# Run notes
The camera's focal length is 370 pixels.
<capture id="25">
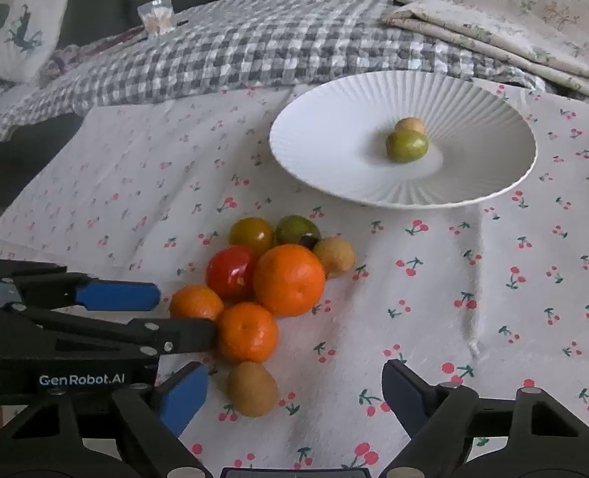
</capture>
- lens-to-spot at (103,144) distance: 47.4 cm.
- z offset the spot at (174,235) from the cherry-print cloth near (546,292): 10.4 cm.
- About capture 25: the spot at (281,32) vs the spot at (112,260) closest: The spot at (112,260).
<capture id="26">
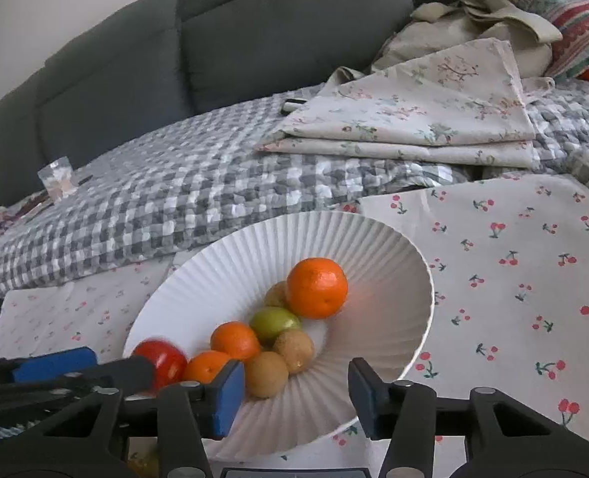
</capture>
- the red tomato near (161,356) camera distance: 19.4 cm.
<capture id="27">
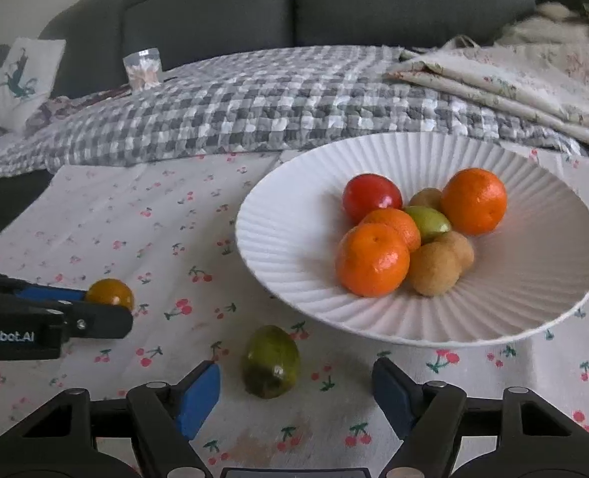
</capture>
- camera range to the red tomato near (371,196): 22.3 cm.
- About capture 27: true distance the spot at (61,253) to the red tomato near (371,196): 29.0 cm.
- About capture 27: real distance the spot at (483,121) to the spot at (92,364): 37.5 cm.
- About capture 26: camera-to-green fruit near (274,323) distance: 23.8 cm.
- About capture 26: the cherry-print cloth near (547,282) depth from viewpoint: 20.2 cm.
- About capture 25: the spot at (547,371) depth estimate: 15.8 cm.
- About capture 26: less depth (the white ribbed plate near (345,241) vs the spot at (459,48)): The white ribbed plate near (345,241).
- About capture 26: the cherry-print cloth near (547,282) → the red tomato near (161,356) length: 24.4 cm.
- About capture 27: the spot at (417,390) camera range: 9.1 cm.
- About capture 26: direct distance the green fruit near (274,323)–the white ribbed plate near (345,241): 8.6 cm.
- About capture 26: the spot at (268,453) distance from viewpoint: 14.7 cm.
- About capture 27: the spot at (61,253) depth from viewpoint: 31.4 cm.
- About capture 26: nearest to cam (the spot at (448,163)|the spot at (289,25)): The spot at (448,163).
